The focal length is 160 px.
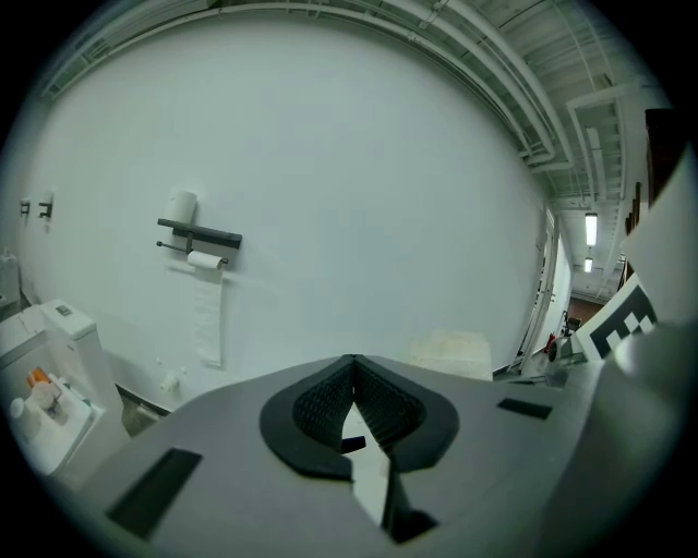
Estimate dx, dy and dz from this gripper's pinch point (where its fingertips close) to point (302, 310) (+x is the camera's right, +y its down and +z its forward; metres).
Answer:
(-0.180, 0.062, 0.471)

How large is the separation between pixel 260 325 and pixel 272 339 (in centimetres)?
7.1

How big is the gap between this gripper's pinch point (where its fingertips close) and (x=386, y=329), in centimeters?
62.3

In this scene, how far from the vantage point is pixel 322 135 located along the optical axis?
503 millimetres

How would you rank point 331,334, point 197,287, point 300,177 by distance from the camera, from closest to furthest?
1. point 197,287
2. point 300,177
3. point 331,334

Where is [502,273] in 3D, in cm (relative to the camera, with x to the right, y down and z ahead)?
(106.7, -3.9, 91.0)

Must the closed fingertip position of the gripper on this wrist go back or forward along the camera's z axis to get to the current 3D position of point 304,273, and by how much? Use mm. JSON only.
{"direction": "forward", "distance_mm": 454}

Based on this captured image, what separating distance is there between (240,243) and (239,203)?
0.140 meters

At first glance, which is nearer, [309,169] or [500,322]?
[309,169]

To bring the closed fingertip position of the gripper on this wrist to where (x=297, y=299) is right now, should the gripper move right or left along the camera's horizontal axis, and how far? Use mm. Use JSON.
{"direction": "left", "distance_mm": 196}

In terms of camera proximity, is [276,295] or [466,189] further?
[466,189]

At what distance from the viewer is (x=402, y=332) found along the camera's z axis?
2.358ft

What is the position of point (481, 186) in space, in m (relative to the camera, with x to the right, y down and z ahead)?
(0.788, -0.550, 0.754)

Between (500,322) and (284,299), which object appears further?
(500,322)

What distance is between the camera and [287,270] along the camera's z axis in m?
0.548

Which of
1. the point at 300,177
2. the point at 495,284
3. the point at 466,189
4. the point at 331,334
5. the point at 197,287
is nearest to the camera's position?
the point at 197,287

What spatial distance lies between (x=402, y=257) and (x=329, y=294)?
0.333m

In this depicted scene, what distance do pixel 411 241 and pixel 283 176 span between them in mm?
557

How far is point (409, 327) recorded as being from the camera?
725mm

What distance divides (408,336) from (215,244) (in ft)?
2.875

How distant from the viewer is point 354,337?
2.143 ft

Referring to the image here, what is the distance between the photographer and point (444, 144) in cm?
64.5

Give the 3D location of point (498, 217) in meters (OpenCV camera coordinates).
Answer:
(0.989, -0.407, 0.834)

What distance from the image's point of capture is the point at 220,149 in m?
0.411

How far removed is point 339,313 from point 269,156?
0.635 meters

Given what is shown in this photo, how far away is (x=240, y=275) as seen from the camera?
0.507 meters

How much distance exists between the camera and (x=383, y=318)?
0.677 m
